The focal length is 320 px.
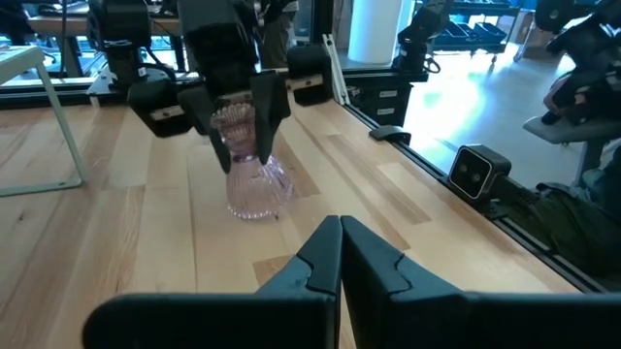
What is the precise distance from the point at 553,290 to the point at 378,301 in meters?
0.27

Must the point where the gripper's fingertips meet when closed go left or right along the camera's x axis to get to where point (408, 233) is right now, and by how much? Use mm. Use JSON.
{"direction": "right", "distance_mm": 84}

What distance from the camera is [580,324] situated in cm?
3.6

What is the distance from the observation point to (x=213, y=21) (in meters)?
0.25

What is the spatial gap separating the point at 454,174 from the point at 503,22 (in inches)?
211.74

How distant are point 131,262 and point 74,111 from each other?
1.416 ft

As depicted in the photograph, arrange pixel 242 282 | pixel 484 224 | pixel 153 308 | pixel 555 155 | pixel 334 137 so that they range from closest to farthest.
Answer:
1. pixel 153 308
2. pixel 242 282
3. pixel 484 224
4. pixel 334 137
5. pixel 555 155

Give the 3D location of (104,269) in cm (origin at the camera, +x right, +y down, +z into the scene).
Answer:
(-17.1, 7.5, 25.6)

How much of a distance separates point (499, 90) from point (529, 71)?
49.90 inches

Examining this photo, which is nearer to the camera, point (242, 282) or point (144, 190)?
point (242, 282)

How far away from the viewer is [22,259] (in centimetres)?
26.1

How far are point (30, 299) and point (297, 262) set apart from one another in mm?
267

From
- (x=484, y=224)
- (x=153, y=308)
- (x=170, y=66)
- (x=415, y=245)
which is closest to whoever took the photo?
(x=153, y=308)

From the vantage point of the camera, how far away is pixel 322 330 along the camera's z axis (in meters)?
0.04

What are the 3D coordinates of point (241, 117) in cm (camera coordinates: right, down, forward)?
(-6.5, -5.5, 28.7)

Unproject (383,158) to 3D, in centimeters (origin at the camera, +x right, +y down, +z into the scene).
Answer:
(10.0, -2.7, 44.2)

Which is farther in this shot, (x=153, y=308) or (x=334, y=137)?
(x=334, y=137)

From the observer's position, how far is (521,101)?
3.31m

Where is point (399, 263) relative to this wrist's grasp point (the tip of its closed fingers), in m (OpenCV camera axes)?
(0.009, 0.000, -0.039)

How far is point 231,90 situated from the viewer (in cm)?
29.6

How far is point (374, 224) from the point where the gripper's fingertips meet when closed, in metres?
0.22

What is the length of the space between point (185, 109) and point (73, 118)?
1.192 ft

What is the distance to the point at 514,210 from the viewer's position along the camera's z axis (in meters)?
0.32

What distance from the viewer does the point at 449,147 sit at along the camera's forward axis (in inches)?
91.84

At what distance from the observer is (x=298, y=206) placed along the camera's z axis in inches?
13.40

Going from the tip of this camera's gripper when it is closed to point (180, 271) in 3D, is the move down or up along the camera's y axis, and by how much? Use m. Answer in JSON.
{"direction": "down", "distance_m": 0.058}
